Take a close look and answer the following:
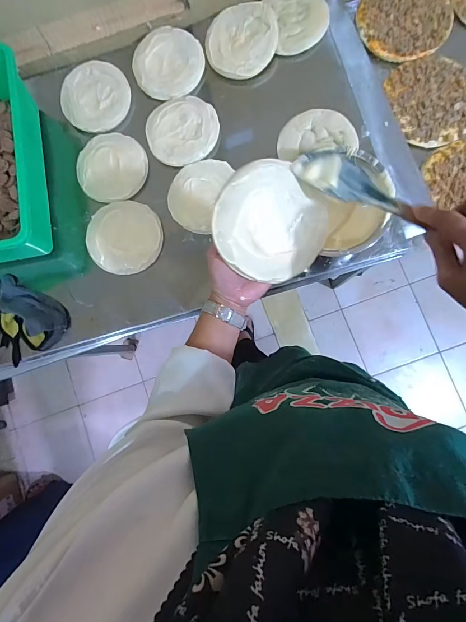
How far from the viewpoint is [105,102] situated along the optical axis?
2.310ft

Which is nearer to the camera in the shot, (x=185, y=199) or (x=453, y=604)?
(x=453, y=604)

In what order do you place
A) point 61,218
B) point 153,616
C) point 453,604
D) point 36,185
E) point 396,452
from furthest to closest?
point 61,218
point 36,185
point 396,452
point 153,616
point 453,604

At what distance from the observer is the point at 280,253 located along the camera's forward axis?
1.362 feet

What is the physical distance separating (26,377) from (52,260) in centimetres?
104.7

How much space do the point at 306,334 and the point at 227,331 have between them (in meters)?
1.047

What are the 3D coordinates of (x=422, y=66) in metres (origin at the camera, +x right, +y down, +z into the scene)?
(0.425, -0.547, 0.730)

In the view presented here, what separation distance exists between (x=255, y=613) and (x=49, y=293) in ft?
2.260

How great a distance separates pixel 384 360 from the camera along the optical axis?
4.531 ft

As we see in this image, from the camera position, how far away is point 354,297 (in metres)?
1.403

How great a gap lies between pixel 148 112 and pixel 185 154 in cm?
13.1

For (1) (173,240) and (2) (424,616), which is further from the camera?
(1) (173,240)

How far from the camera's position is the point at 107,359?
145.8 centimetres

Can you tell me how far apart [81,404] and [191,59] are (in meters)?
1.378

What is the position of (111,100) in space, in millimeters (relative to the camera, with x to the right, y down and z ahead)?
(-263, -456, 705)

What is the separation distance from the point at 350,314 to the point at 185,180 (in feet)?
3.293

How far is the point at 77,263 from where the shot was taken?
0.680 meters

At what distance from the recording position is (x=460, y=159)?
68.8 cm

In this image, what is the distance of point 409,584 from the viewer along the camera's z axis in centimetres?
12.9

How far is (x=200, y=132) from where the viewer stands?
2.209 feet

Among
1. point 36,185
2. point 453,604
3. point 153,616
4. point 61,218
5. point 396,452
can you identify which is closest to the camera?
point 453,604

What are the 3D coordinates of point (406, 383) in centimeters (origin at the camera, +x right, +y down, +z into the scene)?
(72.6, 30.4, 136.4)

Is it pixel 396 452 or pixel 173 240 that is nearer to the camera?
pixel 396 452
